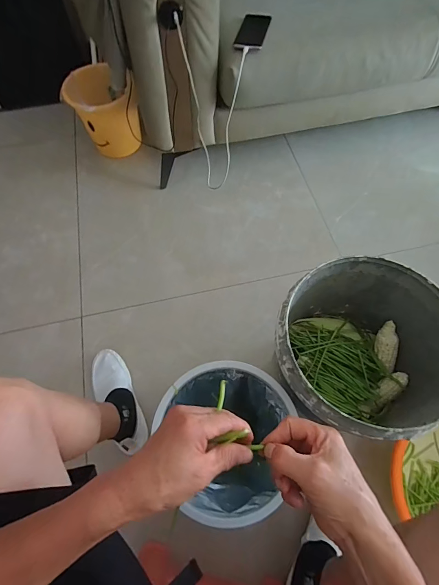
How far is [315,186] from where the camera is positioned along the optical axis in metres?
1.112

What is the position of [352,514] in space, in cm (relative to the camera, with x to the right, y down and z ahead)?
(11.2, 18.7, 27.2)

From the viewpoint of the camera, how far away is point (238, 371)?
0.589 meters

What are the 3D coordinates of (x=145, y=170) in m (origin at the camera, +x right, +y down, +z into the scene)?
(-0.263, -0.433, 1.146)

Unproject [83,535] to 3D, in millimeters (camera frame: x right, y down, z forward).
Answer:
(-112, 200, 266)

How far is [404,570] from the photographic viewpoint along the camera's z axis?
25.8 centimetres

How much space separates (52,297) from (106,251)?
212mm

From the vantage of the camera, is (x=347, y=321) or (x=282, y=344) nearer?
(x=282, y=344)

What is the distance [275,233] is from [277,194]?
0.526 feet

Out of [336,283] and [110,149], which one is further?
[110,149]

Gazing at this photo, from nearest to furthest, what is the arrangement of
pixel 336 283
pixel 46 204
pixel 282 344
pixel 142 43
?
pixel 282 344, pixel 336 283, pixel 142 43, pixel 46 204

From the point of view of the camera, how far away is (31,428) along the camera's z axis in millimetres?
368

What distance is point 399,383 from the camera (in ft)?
2.139

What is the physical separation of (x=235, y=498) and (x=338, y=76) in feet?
3.336

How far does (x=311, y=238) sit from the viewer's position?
1.037m

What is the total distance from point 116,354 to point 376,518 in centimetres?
69.8

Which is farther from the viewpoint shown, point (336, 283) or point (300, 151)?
point (300, 151)

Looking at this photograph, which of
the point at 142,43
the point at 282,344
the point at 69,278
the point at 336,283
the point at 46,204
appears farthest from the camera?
the point at 46,204

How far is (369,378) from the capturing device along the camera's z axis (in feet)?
2.265

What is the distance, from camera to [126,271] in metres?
1.009

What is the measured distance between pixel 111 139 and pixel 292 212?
0.667 m

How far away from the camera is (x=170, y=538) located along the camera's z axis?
2.343 ft

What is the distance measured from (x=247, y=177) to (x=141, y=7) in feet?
1.767
